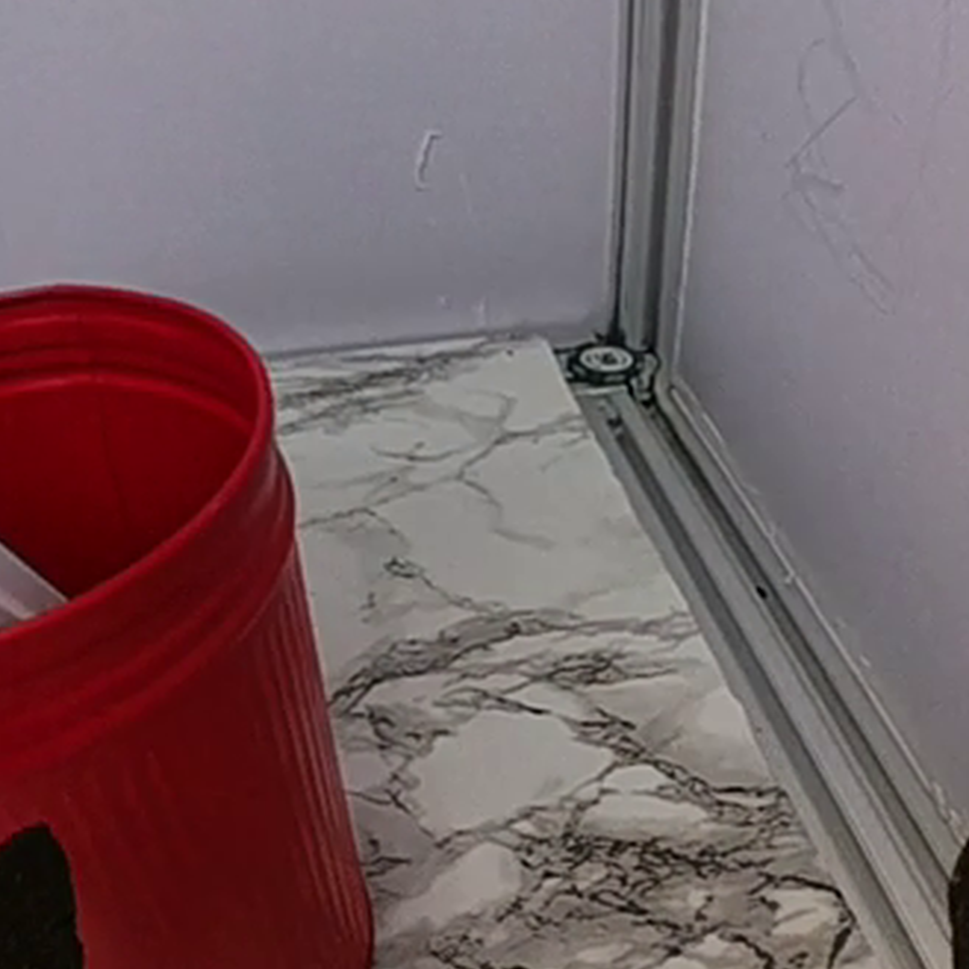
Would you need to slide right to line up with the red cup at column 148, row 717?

Nope

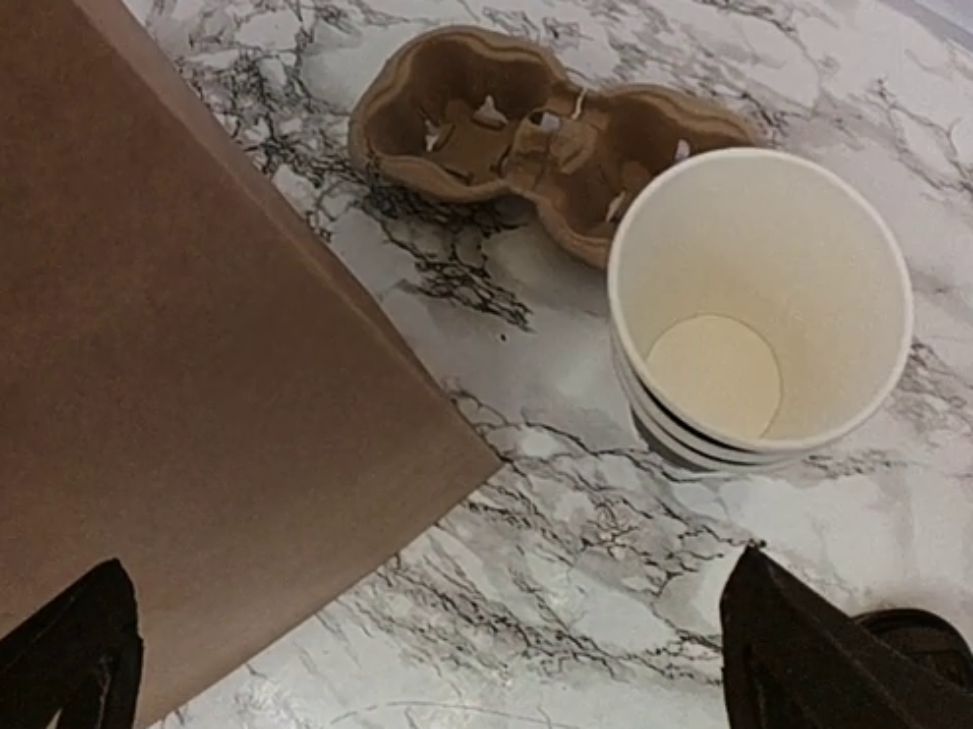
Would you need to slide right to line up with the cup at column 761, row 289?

Yep

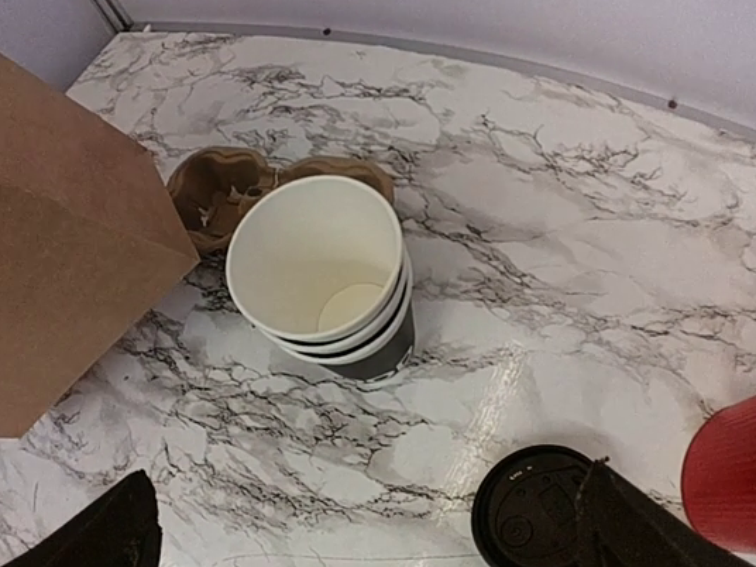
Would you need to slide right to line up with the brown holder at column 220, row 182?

Nope

